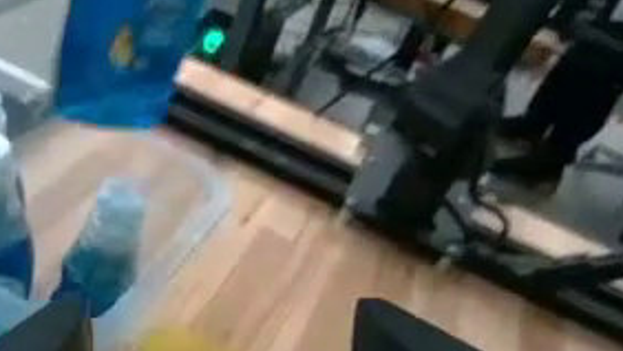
- Along the viewing direction, how far away is point (40,29)?
A. 2.8 meters B. 1.8 meters
- A. 2.8 meters
- Judging from the image, how far is point (621,186) from point (219,115)?
A. 3.2 meters B. 1.8 meters
- A. 3.2 meters
- At what distance from the camera does point (252,146) appear?
A. 0.2 meters B. 0.8 meters C. 0.4 meters D. 1.6 meters
- B. 0.8 meters
- Tell me which of point (621,186) and point (233,230) sits nearer to the lens.
A. point (233,230) B. point (621,186)
- A. point (233,230)
